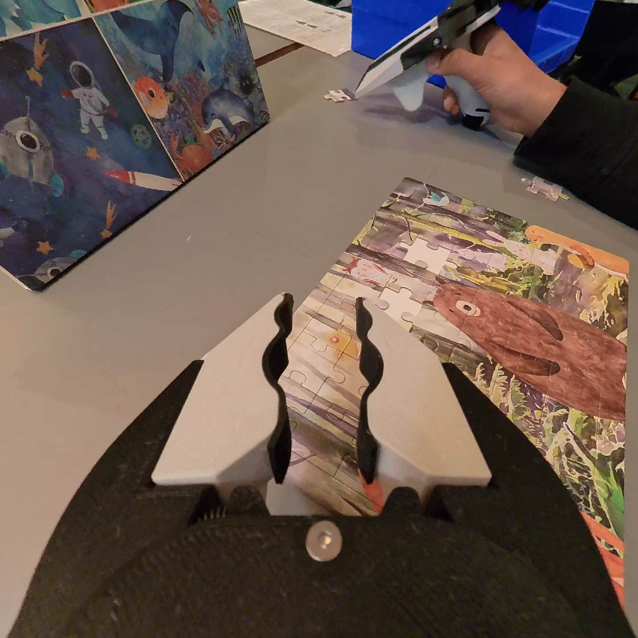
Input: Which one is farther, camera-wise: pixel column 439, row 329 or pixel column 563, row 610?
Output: Farther: pixel column 439, row 329
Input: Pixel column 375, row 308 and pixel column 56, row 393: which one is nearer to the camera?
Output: Pixel column 375, row 308 is nearer.
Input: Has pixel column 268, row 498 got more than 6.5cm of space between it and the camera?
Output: Yes.
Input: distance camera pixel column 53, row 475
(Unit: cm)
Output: Pixel column 53, row 475 sits about 15.5cm away.
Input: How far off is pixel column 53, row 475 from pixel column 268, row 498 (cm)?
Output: Approximately 10.8cm.
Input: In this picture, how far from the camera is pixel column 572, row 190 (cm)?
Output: The camera is 31.7cm from pixel column 572, row 190.
